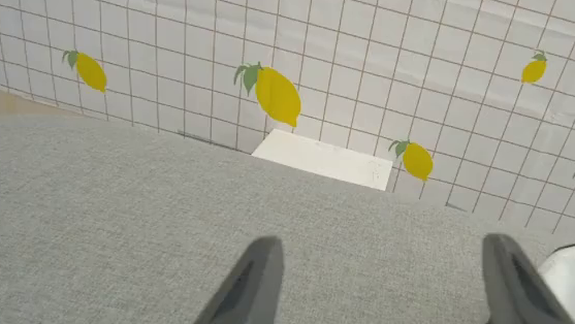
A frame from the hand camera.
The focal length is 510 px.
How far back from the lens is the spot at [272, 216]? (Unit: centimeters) Approximately 30.1 cm.
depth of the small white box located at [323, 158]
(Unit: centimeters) Approximately 81.0 cm.
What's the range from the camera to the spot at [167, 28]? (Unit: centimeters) Approximately 85.6 cm.
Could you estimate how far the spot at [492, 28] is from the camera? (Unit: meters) Approximately 0.702 m.
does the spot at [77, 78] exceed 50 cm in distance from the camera Yes.
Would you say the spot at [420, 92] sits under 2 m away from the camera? Yes.
